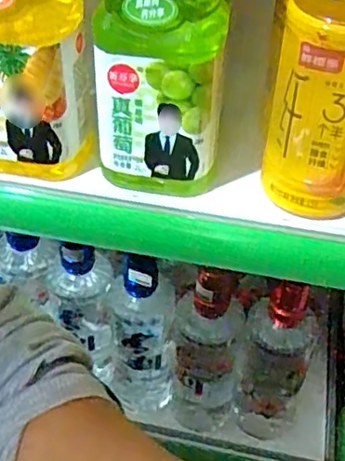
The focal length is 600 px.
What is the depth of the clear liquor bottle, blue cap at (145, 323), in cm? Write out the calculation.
Endpoints: (141, 255), (141, 411)
Physical size ~ 17.1 cm
Size in the image = 411 - 255 = 156 px
Distance = focal length * physical size / size in the image = 600 * 17.1 / 156 = 65.8 cm
